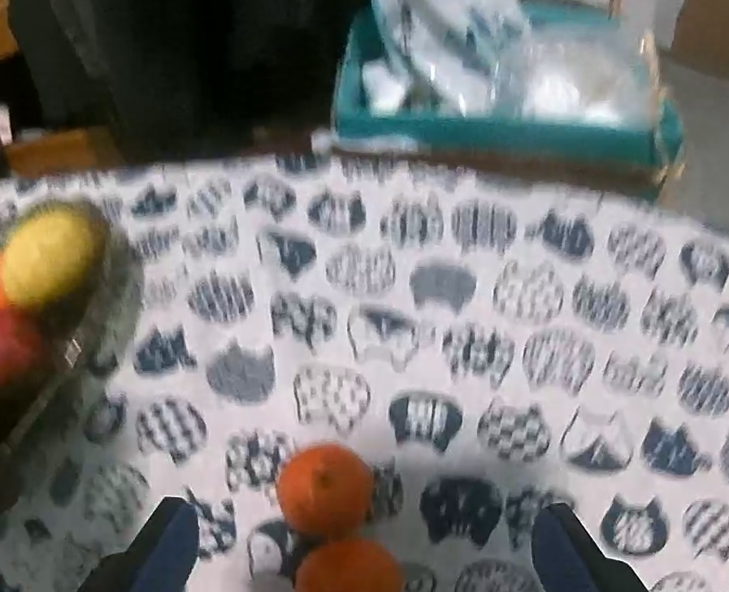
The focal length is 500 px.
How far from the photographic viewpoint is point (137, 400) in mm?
257

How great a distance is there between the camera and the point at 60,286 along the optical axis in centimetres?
27.7

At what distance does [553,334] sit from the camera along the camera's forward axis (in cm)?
28.0

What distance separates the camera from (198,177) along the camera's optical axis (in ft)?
1.243

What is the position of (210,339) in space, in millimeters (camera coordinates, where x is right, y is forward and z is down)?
(-89, 281, 24)

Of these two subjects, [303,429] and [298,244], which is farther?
[298,244]

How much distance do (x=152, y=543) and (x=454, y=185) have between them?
0.965 ft

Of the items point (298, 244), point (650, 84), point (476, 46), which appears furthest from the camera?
point (476, 46)

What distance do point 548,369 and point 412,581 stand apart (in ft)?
0.456

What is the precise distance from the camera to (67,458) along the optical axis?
25.4cm

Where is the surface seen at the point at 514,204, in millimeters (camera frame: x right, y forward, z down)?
(97, 315, -62)

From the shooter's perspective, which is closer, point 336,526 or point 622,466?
point 336,526

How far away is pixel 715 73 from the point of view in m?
1.223

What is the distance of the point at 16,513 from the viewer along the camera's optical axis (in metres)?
0.242

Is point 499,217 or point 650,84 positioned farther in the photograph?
point 650,84

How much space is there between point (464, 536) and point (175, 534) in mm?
166

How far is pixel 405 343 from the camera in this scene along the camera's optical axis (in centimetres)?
28.5

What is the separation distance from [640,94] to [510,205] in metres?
0.249

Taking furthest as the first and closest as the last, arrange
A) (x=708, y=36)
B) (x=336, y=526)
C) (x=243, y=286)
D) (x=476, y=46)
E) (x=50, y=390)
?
(x=708, y=36) > (x=476, y=46) > (x=243, y=286) > (x=50, y=390) > (x=336, y=526)

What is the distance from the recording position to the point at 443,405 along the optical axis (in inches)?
10.32

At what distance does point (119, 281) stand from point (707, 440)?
0.399 metres

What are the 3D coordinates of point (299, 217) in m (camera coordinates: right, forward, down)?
(-0.044, 0.338, -0.054)

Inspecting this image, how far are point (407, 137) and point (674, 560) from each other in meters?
0.409
